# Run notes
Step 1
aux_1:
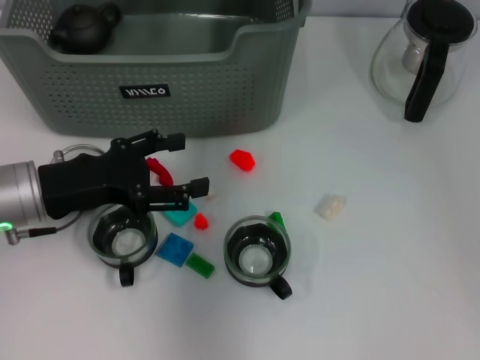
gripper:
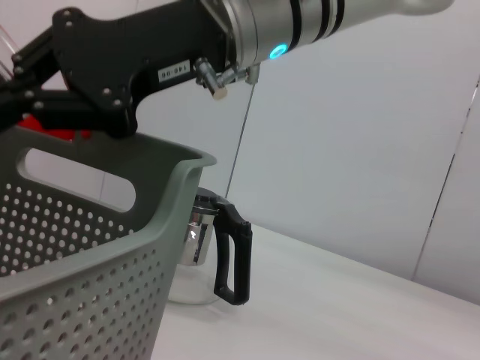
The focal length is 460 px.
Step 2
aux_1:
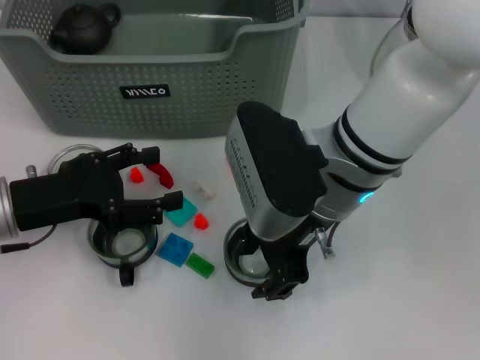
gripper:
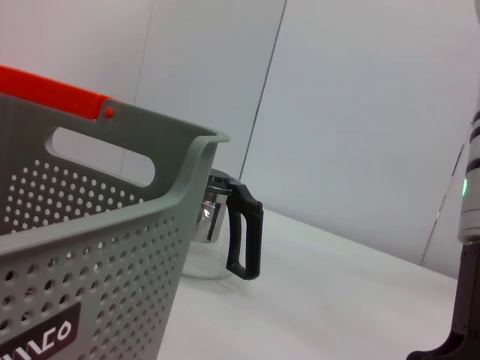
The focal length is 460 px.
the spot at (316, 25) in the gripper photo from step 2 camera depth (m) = 0.882
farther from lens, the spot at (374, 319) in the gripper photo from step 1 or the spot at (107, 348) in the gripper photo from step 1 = spot at (374, 319) in the gripper photo from step 1
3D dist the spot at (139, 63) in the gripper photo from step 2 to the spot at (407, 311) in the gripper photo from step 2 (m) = 0.686
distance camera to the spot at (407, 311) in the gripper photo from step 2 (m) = 0.615
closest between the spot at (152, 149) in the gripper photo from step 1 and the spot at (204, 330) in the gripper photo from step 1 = spot at (152, 149) in the gripper photo from step 1
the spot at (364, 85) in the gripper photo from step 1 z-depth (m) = 0.837
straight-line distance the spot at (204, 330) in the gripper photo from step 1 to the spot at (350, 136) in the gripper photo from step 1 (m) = 0.515
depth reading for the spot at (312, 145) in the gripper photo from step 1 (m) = 0.882
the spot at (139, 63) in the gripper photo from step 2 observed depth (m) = 0.952
